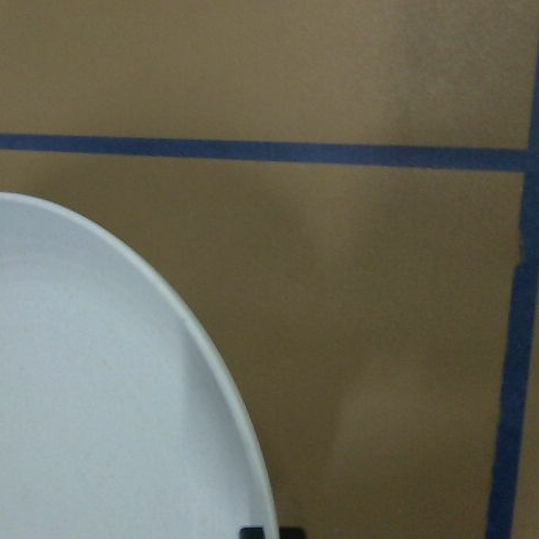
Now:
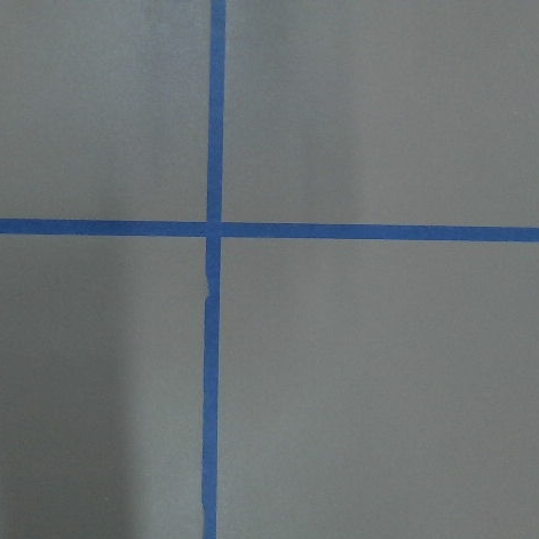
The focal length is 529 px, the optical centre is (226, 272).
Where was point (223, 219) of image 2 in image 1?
out of view
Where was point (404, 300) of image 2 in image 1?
out of view
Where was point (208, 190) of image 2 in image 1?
[537, 103]
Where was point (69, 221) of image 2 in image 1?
[323, 146]
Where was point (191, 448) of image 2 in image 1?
[469, 489]
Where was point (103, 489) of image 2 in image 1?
[330, 515]
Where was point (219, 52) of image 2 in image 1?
out of view
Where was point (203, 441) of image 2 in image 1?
[490, 482]
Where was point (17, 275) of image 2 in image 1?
[252, 212]
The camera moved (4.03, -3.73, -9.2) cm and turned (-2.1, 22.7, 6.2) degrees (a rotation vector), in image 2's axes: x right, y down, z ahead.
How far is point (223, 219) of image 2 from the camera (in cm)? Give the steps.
In image 1: out of view, so can't triangulate
Depth ≈ 35.4 cm
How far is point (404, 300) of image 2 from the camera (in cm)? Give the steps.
In image 1: out of view, so can't triangulate
Depth ≈ 36.0 cm
